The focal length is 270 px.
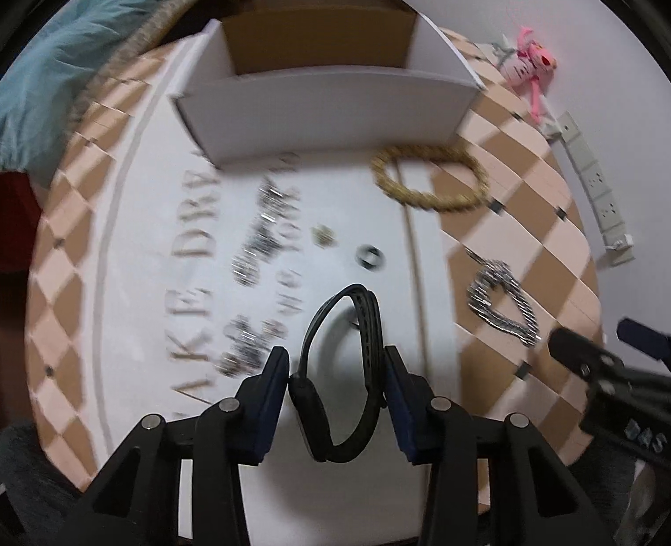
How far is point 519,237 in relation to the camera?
169 mm

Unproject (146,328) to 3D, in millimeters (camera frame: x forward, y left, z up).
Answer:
(141, 122, -35)

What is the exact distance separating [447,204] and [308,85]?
115mm

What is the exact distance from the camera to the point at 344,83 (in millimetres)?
118

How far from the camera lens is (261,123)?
0.464ft

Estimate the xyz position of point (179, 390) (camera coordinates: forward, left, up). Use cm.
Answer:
(13.3, 9.5, -7.1)

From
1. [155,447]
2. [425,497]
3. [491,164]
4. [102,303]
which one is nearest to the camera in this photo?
[155,447]

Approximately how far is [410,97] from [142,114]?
257 millimetres

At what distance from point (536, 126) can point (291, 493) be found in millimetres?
402

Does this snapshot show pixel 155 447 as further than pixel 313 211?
No

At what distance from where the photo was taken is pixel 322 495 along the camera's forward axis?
121mm

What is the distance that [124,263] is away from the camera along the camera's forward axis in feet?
0.495

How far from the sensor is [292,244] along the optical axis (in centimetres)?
15.9

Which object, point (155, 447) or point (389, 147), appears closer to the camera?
point (155, 447)

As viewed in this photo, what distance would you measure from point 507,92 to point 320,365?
1.149 feet

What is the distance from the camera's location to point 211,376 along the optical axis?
0.450 ft

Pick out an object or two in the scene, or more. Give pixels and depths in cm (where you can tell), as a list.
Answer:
- white cloth [375, 490]: 12.3 cm
- open white box [327, 111]: 13.9 cm
- wooden bead bracelet [430, 183]
- silver chain bracelet [503, 303]
- black wristband [344, 367]: 14.3 cm
- black ring [370, 257]

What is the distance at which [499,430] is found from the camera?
0.062 metres
